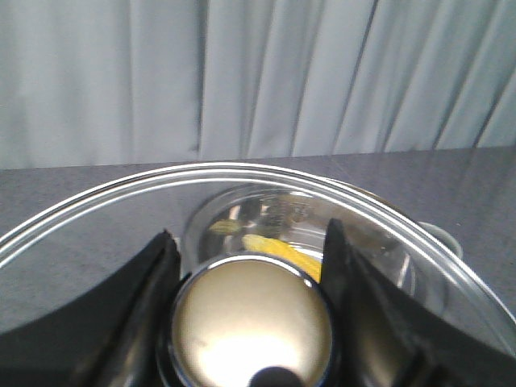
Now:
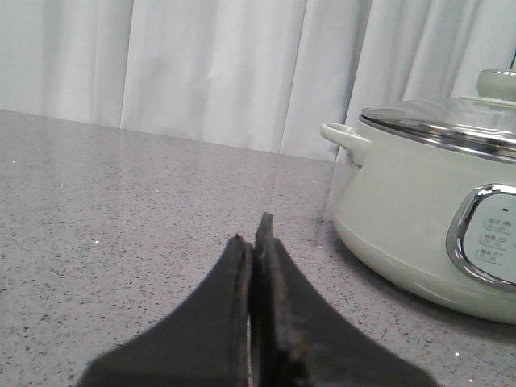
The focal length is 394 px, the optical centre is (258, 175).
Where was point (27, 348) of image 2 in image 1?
out of view
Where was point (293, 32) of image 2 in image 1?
[114, 26]
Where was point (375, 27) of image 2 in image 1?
[214, 11]
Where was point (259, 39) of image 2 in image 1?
[72, 39]
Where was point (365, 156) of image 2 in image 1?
hidden
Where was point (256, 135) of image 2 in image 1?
[102, 147]
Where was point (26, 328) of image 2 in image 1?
out of view
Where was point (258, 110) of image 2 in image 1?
[96, 121]
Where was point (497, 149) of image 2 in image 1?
hidden
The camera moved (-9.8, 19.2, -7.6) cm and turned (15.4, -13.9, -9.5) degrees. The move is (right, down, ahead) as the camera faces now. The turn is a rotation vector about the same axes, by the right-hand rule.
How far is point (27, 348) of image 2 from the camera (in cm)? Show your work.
Same point in image 1: out of view, so can't triangulate
Estimated depth ≈ 21.9 cm
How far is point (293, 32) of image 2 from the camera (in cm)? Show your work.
Same point in image 1: (114, 26)
Lens distortion: small
Without the rotation = (114, 26) rotated by (-15.4, 13.9, 9.5) degrees = (236, 131)
Shift in y = 131 - 32 = 99 px
Pixels from centre = 131 - 175 = -44 px
Depth = (focal length · move down - pixels from centre · move ahead) / shift = (394 · 19.2 - (-44) · (-7.6)) / 99 = (7564.8 - 334.4) / 99 = 7230.4 / 99 = 73.0 cm
